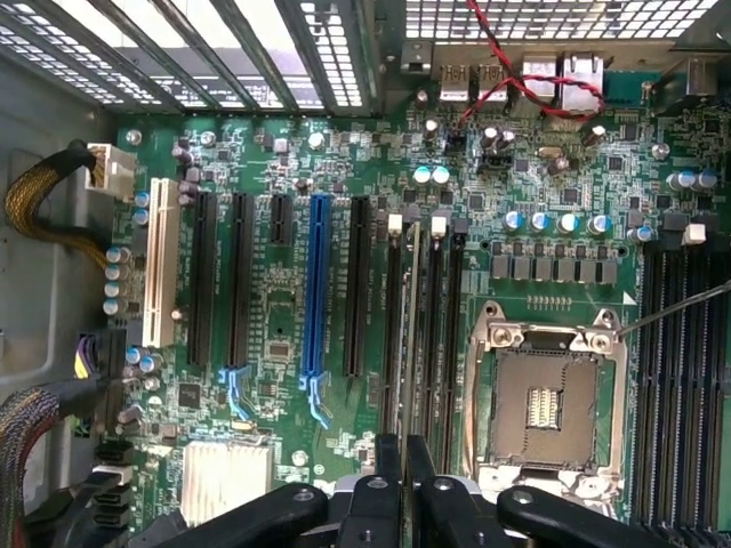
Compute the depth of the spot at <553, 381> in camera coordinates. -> Approximately 22.1 centimetres
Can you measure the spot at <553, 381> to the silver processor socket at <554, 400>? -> Approximately 0.9 centimetres
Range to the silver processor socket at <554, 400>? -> Approximately 22.2 centimetres
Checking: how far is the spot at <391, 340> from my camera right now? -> Approximately 22.8 centimetres
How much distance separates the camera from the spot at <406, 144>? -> Approximately 23.0 centimetres
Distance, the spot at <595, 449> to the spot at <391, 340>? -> Approximately 11.4 centimetres
